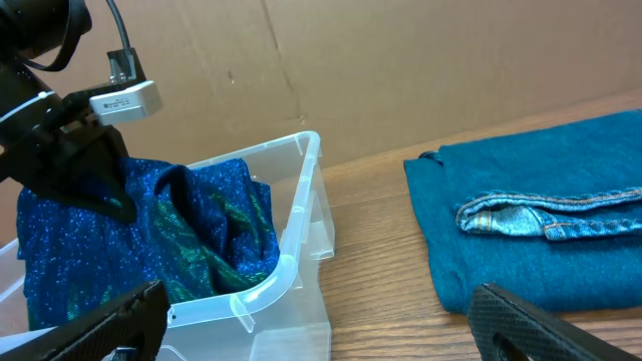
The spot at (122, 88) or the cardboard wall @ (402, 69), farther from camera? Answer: The cardboard wall @ (402, 69) lies farther out.
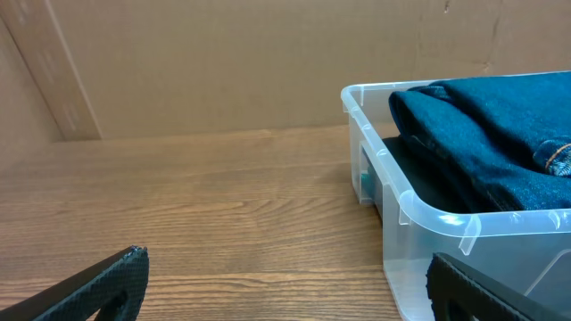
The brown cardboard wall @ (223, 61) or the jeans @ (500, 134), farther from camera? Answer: The brown cardboard wall lies farther out.
